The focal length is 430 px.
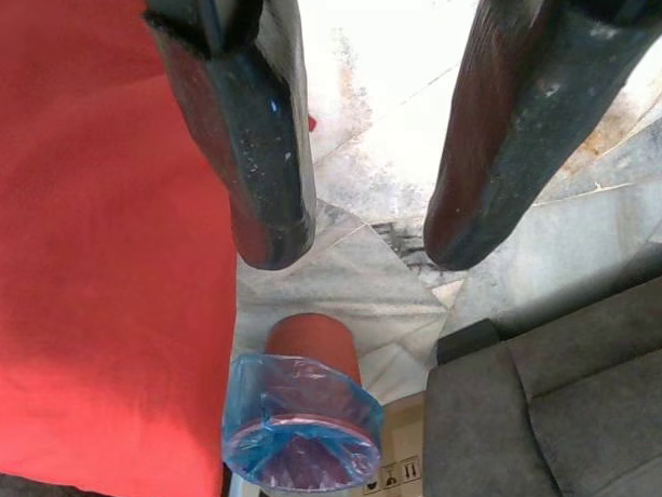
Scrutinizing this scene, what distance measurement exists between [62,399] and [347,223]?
564mm

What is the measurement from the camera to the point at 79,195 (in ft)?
0.924

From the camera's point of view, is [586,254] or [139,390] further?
[586,254]

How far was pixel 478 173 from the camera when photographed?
6.7 centimetres

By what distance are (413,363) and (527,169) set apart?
0.980 m

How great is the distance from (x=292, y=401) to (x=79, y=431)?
1.546 ft

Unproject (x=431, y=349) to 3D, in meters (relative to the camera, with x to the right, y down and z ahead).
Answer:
(0.227, 0.229, 0.955)

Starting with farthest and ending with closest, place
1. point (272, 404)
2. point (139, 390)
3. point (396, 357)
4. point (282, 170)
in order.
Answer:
point (396, 357) > point (272, 404) > point (139, 390) > point (282, 170)

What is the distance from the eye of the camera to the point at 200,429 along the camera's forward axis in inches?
11.88

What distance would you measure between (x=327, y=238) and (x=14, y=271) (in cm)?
56.9

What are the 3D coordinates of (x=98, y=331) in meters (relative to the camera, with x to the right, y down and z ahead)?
(-0.141, 0.050, 0.258)

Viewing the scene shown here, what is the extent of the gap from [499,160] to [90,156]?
31.1 centimetres

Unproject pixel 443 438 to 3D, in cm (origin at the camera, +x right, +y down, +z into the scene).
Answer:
(20.2, 34.1, 75.2)

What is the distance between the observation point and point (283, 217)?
0.240ft

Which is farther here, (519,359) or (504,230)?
(519,359)

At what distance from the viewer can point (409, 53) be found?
0.579 m

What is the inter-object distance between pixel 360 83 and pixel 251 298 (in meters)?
0.479

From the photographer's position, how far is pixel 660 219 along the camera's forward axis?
29.05 inches

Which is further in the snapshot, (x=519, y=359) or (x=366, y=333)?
(x=366, y=333)

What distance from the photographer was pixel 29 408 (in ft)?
0.743

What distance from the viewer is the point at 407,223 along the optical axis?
751 millimetres

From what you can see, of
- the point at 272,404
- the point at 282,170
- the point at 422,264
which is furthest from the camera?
the point at 422,264

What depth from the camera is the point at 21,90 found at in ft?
0.915
